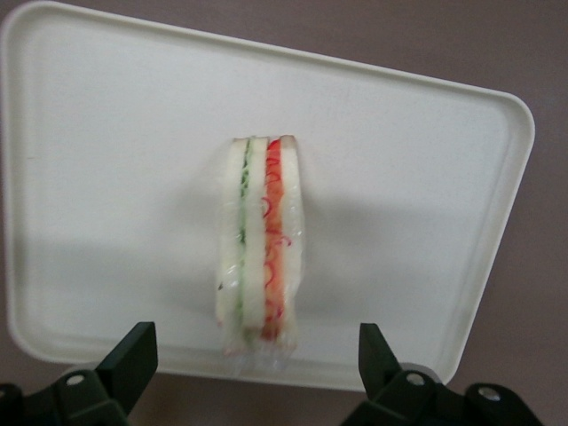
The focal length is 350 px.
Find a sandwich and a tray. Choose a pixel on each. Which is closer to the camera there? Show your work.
Sandwich: at (263, 248), depth ≈ 20.4 cm
Tray: at (106, 177), depth ≈ 25.5 cm
Depths: 20.4 < 25.5
Closer to the camera: sandwich
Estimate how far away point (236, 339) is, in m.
0.20
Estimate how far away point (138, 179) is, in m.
0.26
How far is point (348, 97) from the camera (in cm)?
25.3
